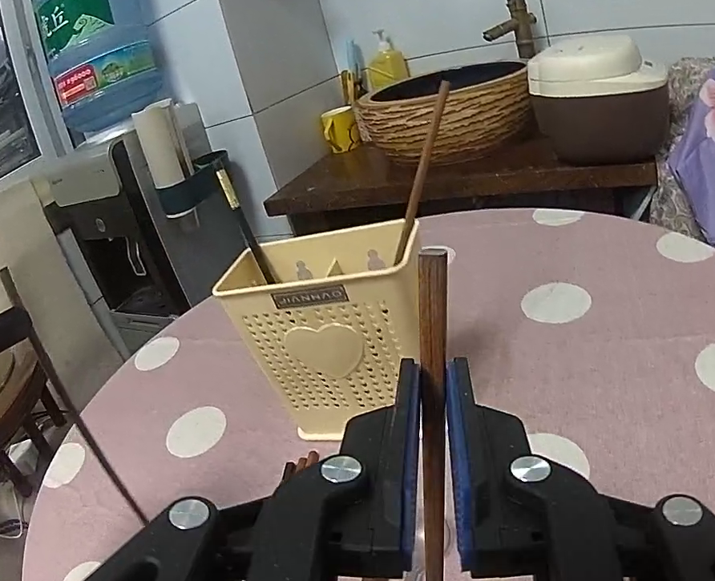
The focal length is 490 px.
The distance between the lens and point [537, 485] is 0.070 meters.
For point [171, 73] versus point [156, 379], the deeper object is point [171, 73].
Relative to the camera, point [407, 42] sits at a depth of 1.167 meters.
The z-distance from the camera to point [164, 5] is 0.950 meters.
In this image, the depth of point [377, 14] is roughly 1.154 meters.
